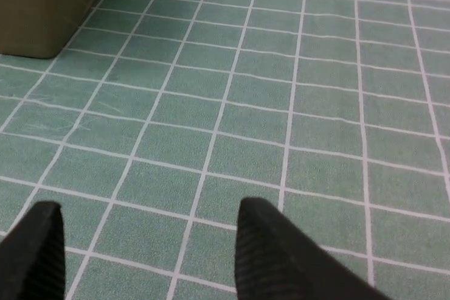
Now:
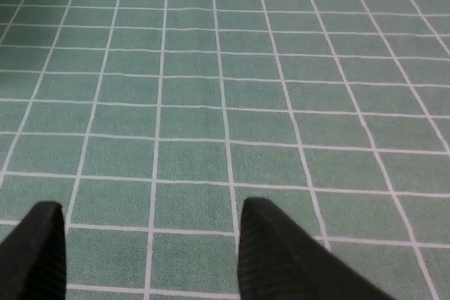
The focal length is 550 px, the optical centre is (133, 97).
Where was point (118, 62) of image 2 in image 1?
[249, 63]
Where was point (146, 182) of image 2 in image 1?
[273, 189]
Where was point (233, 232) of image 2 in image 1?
[366, 254]
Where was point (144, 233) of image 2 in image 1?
hidden
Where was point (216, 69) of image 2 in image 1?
[355, 81]
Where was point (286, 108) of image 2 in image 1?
[433, 133]
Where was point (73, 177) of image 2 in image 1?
[199, 173]
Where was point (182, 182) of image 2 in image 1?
[313, 194]
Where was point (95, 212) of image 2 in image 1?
[219, 210]
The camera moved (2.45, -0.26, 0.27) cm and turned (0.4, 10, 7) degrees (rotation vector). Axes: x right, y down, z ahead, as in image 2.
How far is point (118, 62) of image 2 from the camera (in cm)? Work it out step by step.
Same point in image 1: (249, 63)
Lens distortion: small
Without the rotation = (249, 63) rotated by (-0.4, -10, -7) degrees = (147, 60)
Parallax in x = 147 - 118 = 29 px
Pixels from centre = 147 - 133 = 14 px
Depth = (focal length × move right - pixels from centre × move ahead) / parallax = (550 × 2.45 - 14 × 0.27) / 29 = (1347.5 - 3.78) / 29 = 1343.72 / 29 = 46.3 cm
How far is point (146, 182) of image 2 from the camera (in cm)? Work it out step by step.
Same point in image 1: (273, 189)
Lens distortion: small
Without the rotation = (273, 189) rotated by (-0.4, -10, -7) degrees = (184, 179)
Parallax in x = 184 - 146 = 38 px
Pixels from centre = 184 - 133 = 51 px
Depth = (focal length × move right - pixels from centre × move ahead) / parallax = (550 × 2.45 - 51 × 0.27) / 38 = (1347.5 - 13.77) / 38 = 1333.73 / 38 = 35.1 cm
